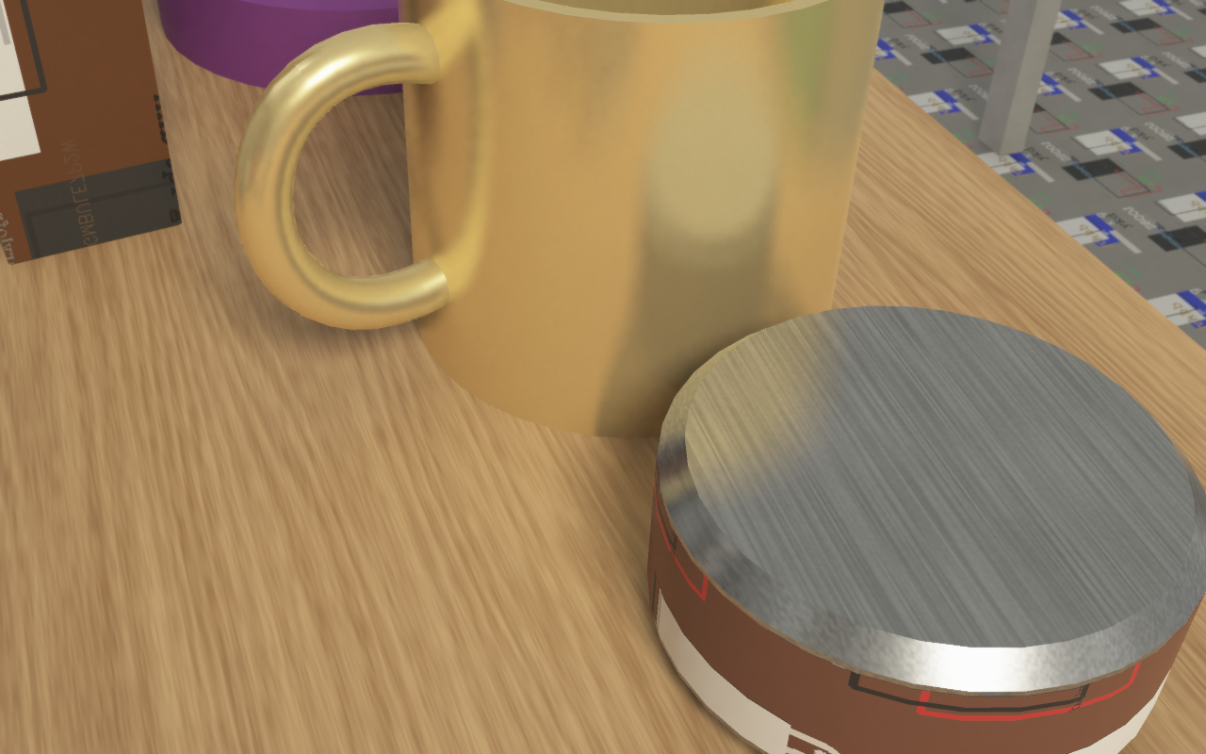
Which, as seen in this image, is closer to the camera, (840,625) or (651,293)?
(840,625)

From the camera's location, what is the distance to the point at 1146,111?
1999mm

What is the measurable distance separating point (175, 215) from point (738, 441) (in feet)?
0.53

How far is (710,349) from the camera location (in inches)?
10.11

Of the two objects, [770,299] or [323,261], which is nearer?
[770,299]

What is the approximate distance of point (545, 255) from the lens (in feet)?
0.80

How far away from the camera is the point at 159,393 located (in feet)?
0.89

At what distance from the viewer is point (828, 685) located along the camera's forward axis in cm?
19.0

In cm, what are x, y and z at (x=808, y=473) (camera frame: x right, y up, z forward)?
(3.1, -1.5, 20.9)

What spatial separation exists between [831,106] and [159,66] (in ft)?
0.71

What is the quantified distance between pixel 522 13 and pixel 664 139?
1.19 inches

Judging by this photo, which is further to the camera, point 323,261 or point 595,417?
point 323,261

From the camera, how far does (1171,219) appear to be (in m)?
1.77

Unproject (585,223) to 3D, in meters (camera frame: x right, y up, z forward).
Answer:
(-0.003, 0.026, 0.238)

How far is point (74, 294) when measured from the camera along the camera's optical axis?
29.6 cm

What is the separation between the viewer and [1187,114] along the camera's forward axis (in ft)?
6.55

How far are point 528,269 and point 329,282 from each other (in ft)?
0.12
